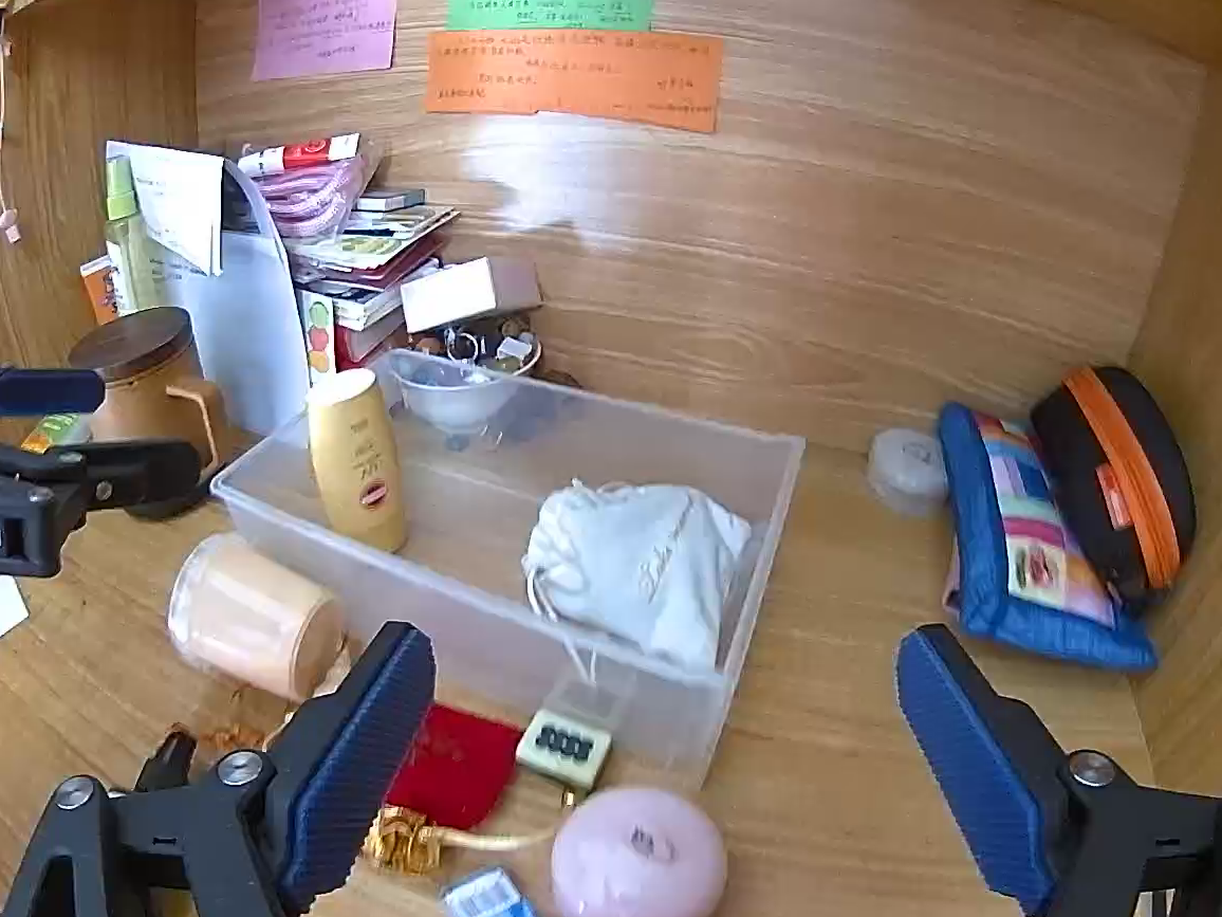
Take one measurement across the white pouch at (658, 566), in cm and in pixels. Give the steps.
Physical size ≈ 9.2 cm
Edges: (536, 524), (727, 590)
Size in the image = √((727 - 536)² + (590 - 524)²) = 202 px
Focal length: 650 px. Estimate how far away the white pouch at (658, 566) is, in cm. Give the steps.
Distance = focal length · physical size / size in the image = 650 · 9.2 / 202 = 29.6 cm
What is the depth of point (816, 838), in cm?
22.8
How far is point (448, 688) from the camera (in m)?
0.27
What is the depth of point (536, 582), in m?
0.29
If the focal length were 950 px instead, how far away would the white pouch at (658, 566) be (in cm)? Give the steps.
Distance = focal length · physical size / size in the image = 950 · 9.2 / 202 = 43.3 cm
